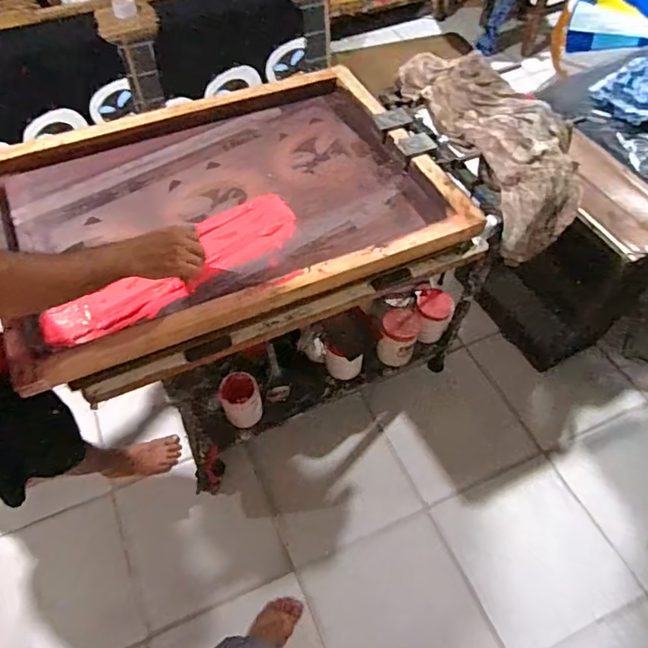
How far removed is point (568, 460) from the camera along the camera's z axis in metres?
1.628

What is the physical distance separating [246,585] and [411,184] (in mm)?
1120

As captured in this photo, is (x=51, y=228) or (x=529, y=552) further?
(x=529, y=552)

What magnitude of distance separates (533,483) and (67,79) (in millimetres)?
2192

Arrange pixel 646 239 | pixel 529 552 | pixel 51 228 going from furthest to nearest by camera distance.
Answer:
pixel 529 552
pixel 646 239
pixel 51 228

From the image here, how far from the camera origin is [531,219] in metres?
1.114

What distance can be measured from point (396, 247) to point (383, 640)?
1040 mm

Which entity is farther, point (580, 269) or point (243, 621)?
point (580, 269)

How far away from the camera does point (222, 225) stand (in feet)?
3.304

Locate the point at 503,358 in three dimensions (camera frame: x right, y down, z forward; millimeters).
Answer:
(612, 115, 1833)

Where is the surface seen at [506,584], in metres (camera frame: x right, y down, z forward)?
(0.466, 0.674, 1.388)

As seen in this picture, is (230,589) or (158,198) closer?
(158,198)

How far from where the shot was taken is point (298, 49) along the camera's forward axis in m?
2.047

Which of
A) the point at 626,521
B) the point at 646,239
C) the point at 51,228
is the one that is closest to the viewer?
the point at 51,228

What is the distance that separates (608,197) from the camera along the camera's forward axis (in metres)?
1.407

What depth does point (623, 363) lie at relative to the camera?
5.776 feet

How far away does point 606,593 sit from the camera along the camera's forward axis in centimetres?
138.4

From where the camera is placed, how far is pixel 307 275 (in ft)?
3.016

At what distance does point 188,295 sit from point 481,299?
119.6 centimetres

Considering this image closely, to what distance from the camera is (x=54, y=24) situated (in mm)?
1883

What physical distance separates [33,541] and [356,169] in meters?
1.327

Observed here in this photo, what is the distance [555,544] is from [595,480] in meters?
0.295

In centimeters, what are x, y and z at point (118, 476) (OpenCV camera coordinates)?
(-61.5, 45.2, 149.4)
